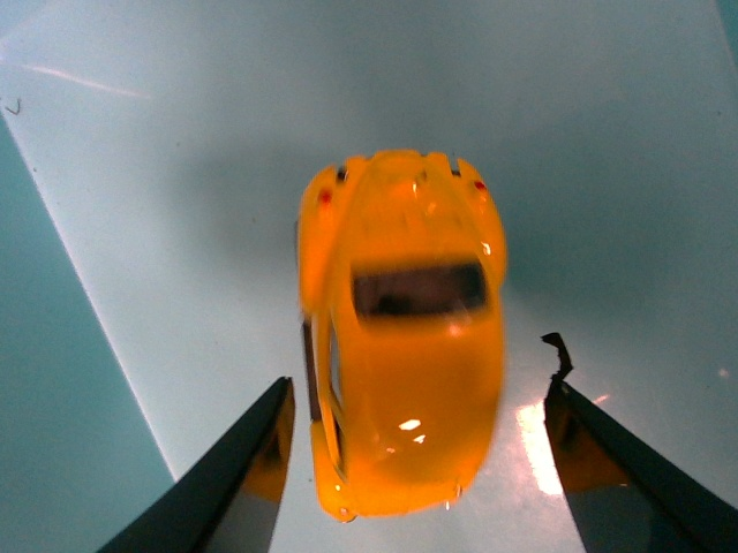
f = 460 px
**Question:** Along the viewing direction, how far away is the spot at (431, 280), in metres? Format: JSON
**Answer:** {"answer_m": 0.082}

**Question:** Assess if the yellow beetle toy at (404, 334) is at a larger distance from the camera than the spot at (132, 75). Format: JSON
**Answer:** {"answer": false}

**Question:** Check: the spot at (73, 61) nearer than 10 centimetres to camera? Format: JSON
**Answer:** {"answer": false}

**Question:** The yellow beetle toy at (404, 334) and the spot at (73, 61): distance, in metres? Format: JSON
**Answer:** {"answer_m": 0.153}

